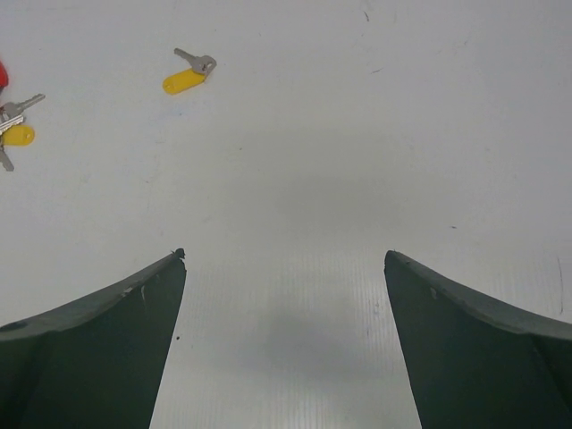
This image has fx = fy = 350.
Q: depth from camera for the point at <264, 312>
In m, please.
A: About 0.305 meters
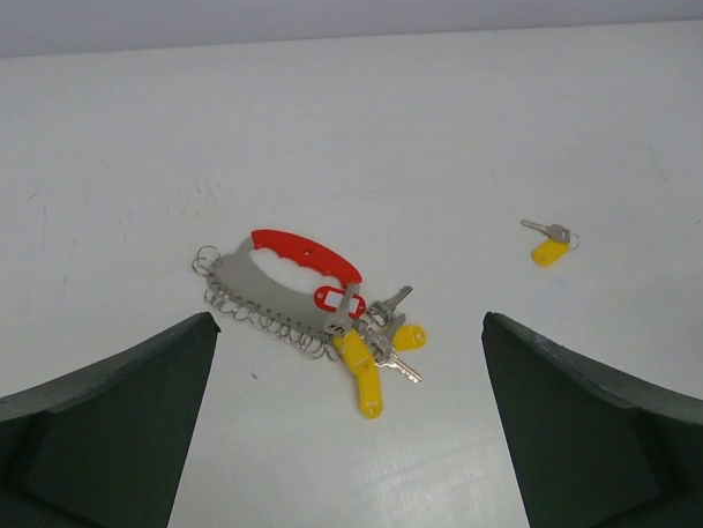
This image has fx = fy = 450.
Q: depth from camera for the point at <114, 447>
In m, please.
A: About 0.087 meters
